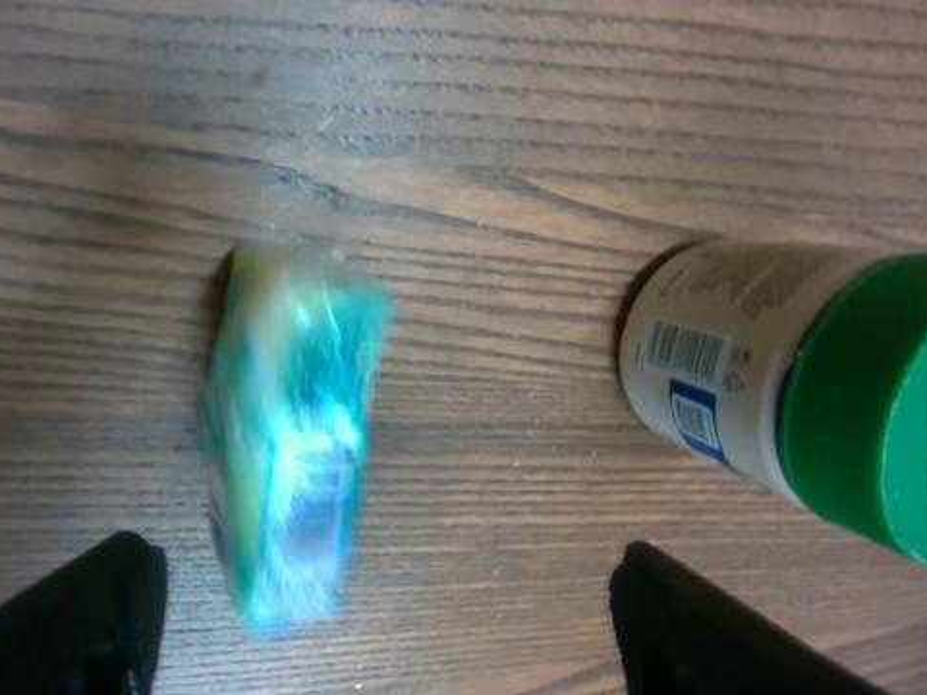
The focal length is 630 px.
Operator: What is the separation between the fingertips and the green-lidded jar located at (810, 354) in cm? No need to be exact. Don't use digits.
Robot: Eleven centimetres.
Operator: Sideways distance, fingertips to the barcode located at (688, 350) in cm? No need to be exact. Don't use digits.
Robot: Eight centimetres right.
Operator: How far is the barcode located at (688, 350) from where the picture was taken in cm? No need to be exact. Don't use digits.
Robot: Seventeen centimetres.
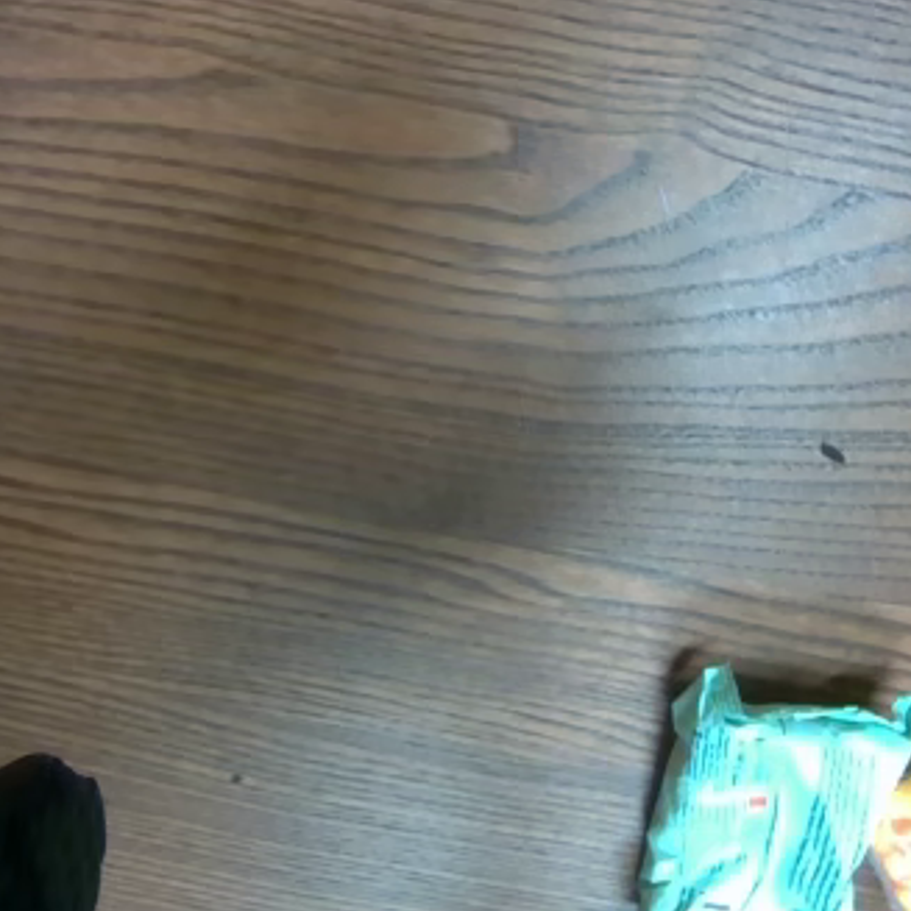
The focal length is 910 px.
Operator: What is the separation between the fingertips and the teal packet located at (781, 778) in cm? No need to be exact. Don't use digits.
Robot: Twenty centimetres.
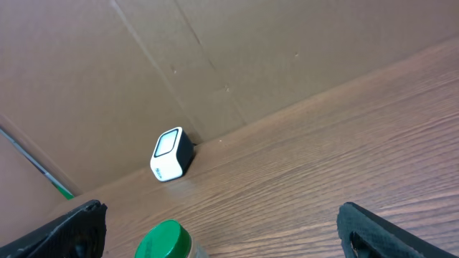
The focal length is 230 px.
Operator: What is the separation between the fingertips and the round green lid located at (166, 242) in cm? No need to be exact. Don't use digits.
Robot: Twenty-one centimetres.
